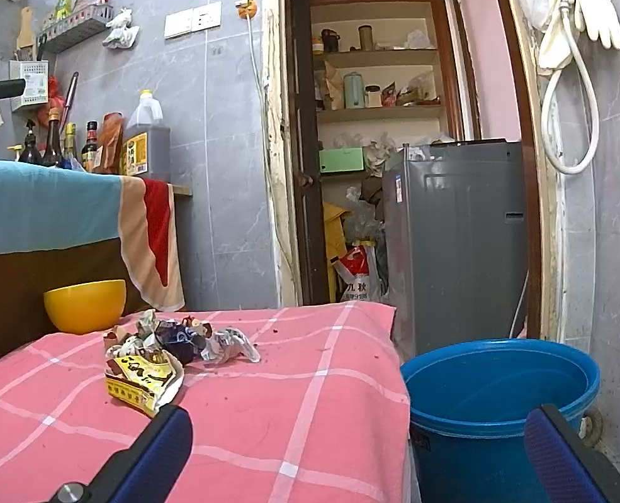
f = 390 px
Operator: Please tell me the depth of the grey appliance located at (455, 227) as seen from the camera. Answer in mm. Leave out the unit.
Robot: 1269
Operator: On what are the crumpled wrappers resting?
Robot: On a pink checked cloth
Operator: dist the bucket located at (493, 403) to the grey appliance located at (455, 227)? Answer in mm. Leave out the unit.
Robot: 841
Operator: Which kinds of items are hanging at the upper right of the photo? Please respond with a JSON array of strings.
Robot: ["white hose", "white glove"]
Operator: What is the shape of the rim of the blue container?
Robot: Round
